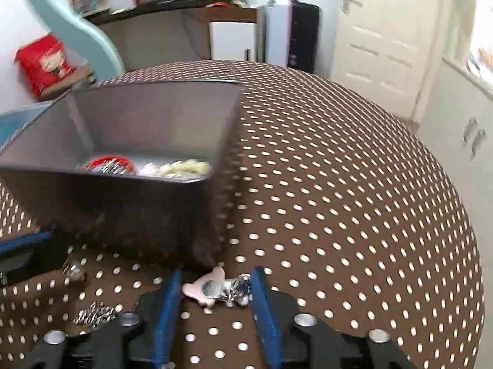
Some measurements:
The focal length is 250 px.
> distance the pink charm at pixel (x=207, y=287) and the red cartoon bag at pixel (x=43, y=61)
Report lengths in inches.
75.3 in
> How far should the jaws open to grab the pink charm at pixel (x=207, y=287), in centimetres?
Looks like 2.1 cm.
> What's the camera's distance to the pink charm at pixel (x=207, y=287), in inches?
Looks like 5.2 in.
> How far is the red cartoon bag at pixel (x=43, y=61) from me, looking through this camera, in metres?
Looks like 1.189 m.
